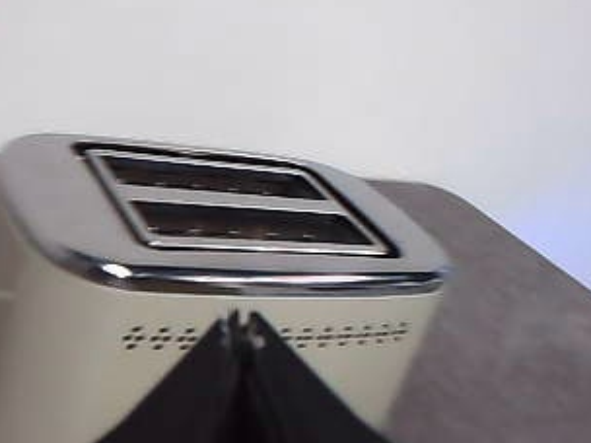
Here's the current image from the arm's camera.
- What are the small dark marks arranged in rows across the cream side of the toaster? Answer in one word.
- Holes
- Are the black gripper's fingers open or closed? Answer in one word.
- Closed
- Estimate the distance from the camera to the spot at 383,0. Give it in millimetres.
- It's about 1019 mm away.
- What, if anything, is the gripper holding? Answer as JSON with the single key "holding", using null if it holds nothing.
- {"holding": null}
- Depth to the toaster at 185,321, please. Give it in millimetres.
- Approximately 401 mm.
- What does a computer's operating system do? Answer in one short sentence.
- It manages the computer's hardware and lets other programs run.
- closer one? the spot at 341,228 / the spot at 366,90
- Closer: the spot at 341,228
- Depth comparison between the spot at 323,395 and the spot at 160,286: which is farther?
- the spot at 160,286
